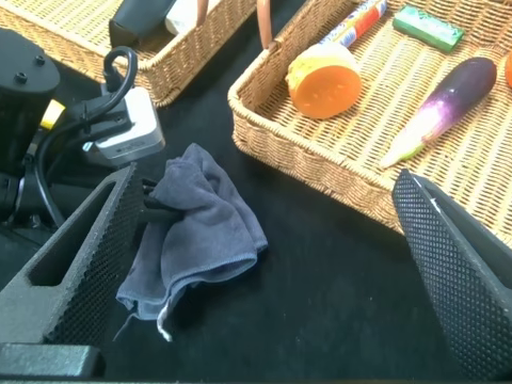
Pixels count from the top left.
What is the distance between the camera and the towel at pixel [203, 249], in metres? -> ~0.315 m.
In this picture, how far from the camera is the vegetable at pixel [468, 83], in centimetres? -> ~35.8 cm.
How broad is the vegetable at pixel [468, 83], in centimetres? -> ~3.7 cm.
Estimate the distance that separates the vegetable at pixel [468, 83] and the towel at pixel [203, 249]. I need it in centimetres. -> ~32.1 cm.
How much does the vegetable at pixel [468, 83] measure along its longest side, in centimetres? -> ~16.7 cm.
